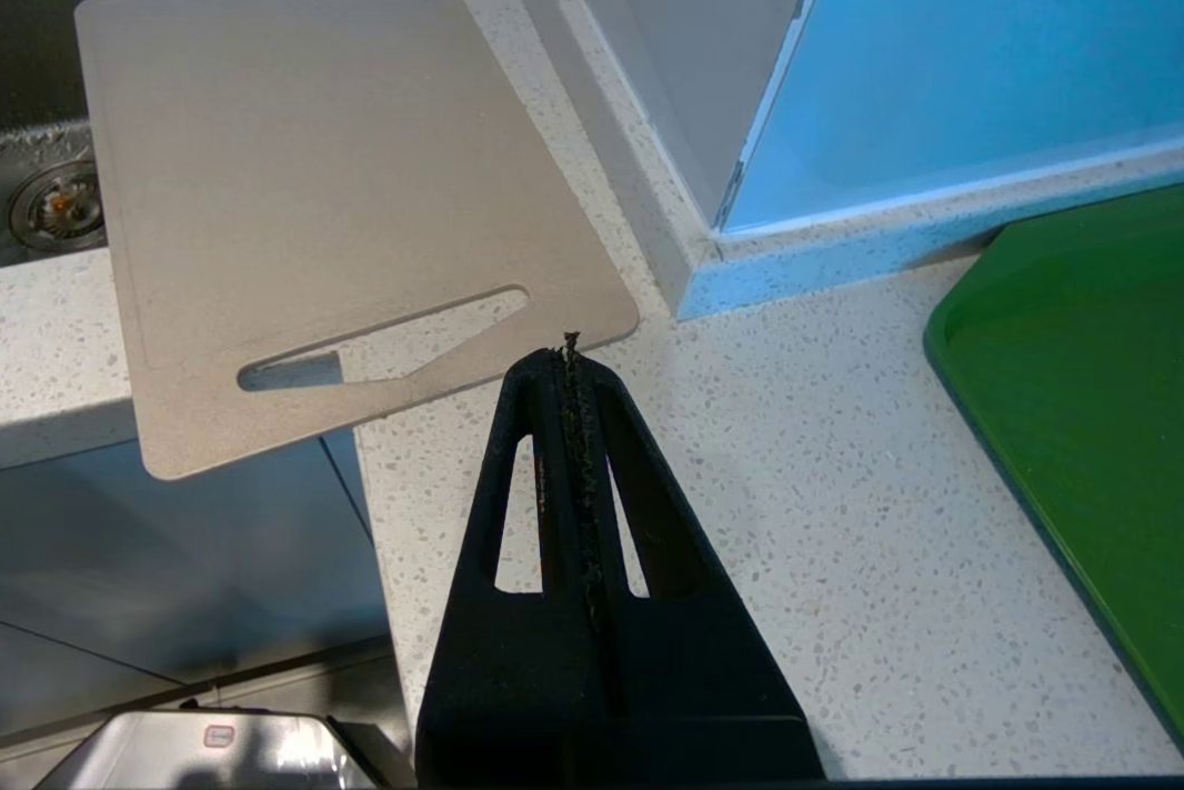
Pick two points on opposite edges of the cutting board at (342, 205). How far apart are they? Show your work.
True span ≈ 25.4 cm
Edges: (110, 242), (559, 171)
Span in pixels = sqrt((559 - 110)^2 + (242 - 171)^2) = 455 px
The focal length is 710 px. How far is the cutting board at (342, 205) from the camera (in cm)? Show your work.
Distance = focal length * true span / span in pixels = 710 * 25.4 / 455 = 39.6 cm
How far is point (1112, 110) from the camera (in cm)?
33.2
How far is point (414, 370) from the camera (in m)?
0.350
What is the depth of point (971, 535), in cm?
31.5
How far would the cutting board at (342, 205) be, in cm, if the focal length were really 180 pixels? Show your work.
Distance = focal length * true span / span in pixels = 180 * 25.4 / 455 = 10.0 cm
